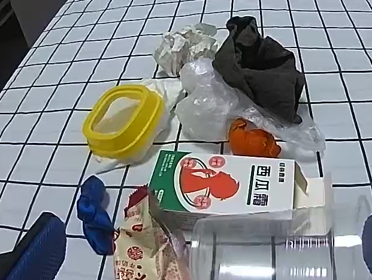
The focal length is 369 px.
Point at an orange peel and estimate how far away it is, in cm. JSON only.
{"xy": [254, 140], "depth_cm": 27.6}
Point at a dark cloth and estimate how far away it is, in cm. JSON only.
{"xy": [263, 74], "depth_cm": 29.0}
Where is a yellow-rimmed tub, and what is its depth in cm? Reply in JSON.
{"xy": [123, 125], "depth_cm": 30.3}
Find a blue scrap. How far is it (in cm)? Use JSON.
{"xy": [96, 215], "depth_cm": 23.6}
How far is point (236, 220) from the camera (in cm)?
22.8
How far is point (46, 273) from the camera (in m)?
0.09
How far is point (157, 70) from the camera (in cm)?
39.7
